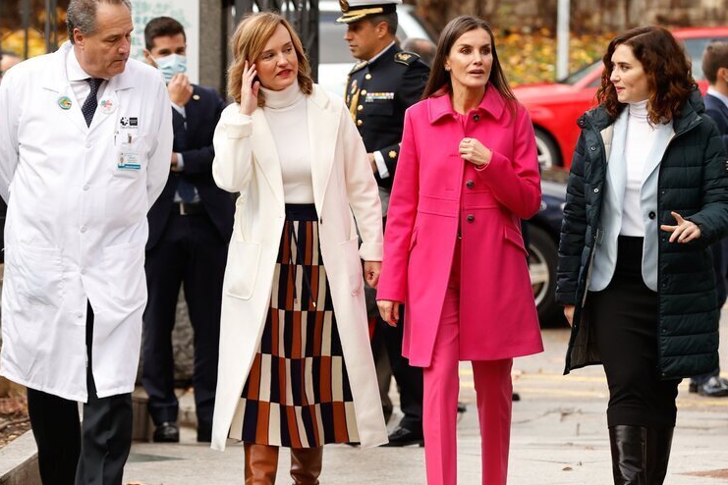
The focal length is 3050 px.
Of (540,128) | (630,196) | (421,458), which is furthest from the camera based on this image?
(540,128)

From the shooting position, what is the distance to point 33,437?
12.4 meters

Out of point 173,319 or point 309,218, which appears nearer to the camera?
point 309,218

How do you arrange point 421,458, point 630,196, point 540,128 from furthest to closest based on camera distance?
point 540,128, point 421,458, point 630,196

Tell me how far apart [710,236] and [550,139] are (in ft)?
68.3

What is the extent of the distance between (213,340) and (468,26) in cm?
430

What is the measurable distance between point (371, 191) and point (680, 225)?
1.53 m

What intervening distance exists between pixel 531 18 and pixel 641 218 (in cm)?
3889

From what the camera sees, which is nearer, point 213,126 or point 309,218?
point 309,218

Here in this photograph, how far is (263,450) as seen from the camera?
36.6 feet

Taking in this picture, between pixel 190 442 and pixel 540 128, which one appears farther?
pixel 540 128

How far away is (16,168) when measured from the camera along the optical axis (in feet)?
37.2

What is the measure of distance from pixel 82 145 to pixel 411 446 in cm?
425

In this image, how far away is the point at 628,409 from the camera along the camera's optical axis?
10.9 meters

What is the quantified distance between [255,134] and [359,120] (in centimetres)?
319

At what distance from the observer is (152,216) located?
14777 millimetres

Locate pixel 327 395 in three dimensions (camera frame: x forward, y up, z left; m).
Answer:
(11.27, -0.56, 0.13)

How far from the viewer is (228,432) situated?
11134 millimetres

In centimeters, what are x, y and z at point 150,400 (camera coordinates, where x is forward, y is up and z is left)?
(1525, -79, 107)

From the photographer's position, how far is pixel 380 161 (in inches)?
553

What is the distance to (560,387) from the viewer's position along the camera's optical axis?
1862 cm

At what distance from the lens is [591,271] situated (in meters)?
10.9

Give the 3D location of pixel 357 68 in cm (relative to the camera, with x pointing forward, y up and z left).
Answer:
(1453, 83, 3)
